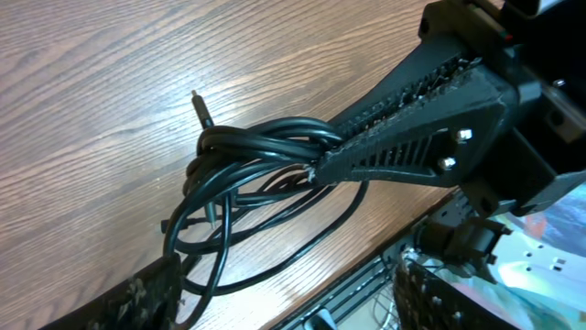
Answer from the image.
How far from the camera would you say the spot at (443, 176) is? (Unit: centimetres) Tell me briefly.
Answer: The estimated depth of the spot at (443, 176) from the camera is 14 centimetres.
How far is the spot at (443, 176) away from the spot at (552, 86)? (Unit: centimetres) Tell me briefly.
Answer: Measured point to point, the spot at (443, 176) and the spot at (552, 86) are 5 centimetres apart.
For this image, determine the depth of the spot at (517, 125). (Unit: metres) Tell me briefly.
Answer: The spot at (517, 125) is at a depth of 0.12 metres.
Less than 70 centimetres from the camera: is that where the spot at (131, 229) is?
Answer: yes
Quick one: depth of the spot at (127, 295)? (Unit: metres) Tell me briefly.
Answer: The camera sees the spot at (127, 295) at a depth of 0.07 metres.
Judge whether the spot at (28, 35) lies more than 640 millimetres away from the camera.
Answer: no
